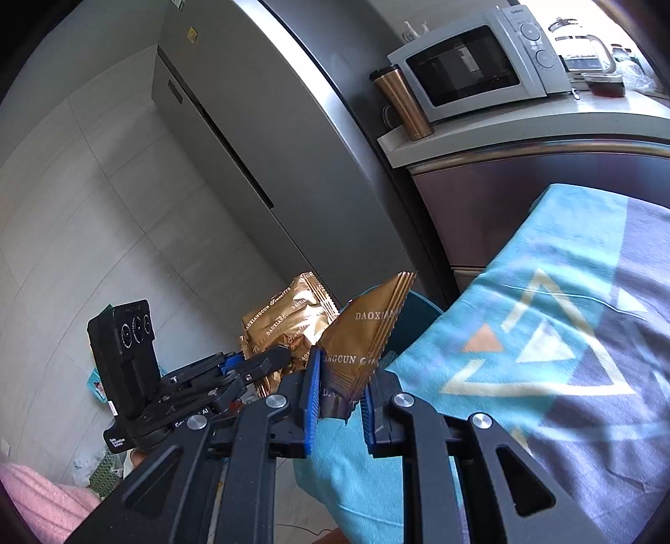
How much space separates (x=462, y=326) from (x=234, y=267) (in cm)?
127.2

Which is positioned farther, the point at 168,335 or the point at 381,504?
the point at 168,335

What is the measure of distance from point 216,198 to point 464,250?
3.874 feet

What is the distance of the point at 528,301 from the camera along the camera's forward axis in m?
0.173

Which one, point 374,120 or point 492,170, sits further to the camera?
point 374,120

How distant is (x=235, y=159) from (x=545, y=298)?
986 mm

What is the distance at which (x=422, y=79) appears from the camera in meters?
0.490

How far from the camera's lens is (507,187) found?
0.414 metres

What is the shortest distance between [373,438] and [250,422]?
3.5 centimetres

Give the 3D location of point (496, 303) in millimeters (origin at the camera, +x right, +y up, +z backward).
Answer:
(140, -11, -194)

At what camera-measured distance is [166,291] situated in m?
1.075

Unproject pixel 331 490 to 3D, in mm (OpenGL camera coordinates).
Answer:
(-4, -152, -152)

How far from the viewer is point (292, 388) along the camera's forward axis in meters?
0.085

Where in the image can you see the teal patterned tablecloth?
[565,335]

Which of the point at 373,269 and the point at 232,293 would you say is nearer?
the point at 373,269

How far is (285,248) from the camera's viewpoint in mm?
1106

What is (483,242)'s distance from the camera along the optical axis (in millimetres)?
561

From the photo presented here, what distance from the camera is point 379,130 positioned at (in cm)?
55.5
